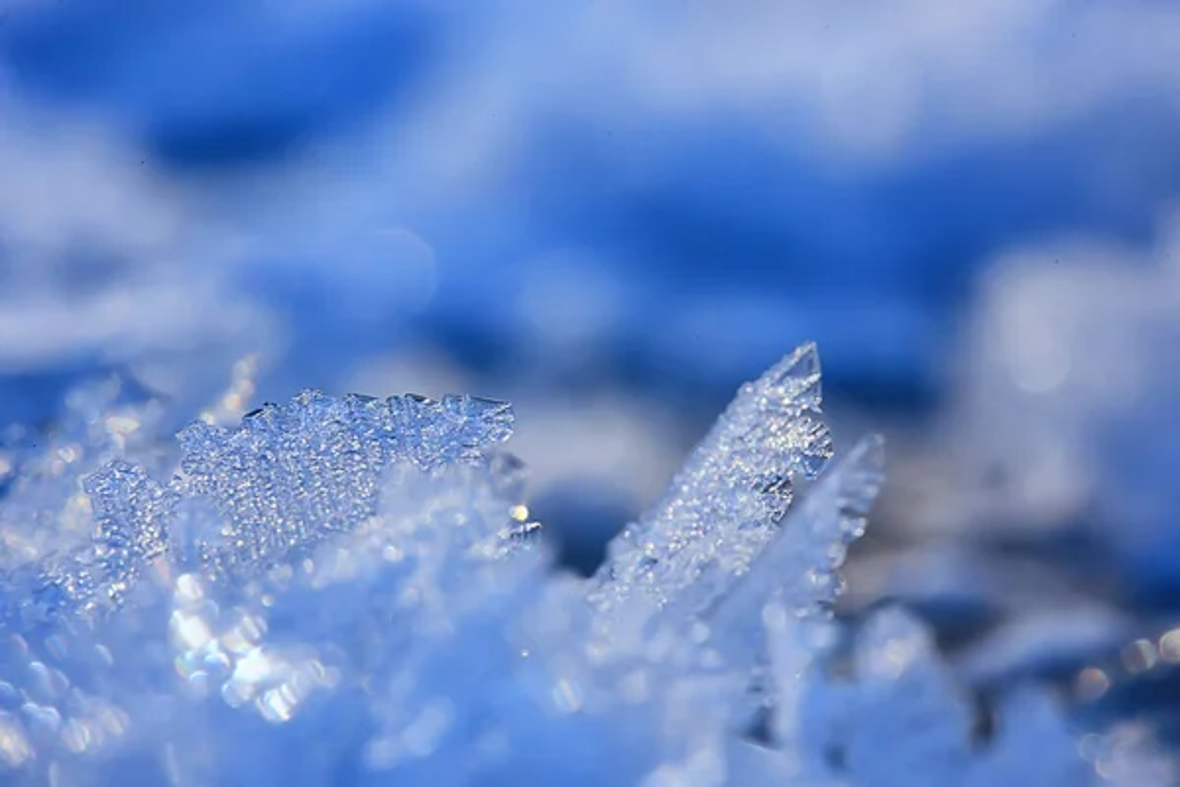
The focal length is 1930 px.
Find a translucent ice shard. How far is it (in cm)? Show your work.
Pixel: (323, 463)
Endpoints: (185, 494), (508, 408)
Apparent size = √((508 - 185)² + (494 - 408)²) = 334 px
Real size ≈ 1.5 cm
Depth = focal length · real size / apparent size = 1930 · 1.5 / 334 = 8.7 cm
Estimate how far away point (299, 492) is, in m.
0.09
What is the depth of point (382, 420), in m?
0.09
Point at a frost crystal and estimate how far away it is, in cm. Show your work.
Pixel: (724, 494)
Endpoints: (610, 610), (819, 361)
Apparent size = √((819 - 610)² + (610 - 361)²) = 325 px
Real size ≈ 1.5 cm
Depth = focal length · real size / apparent size = 1930 · 1.5 / 325 = 8.9 cm
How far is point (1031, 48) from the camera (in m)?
0.12
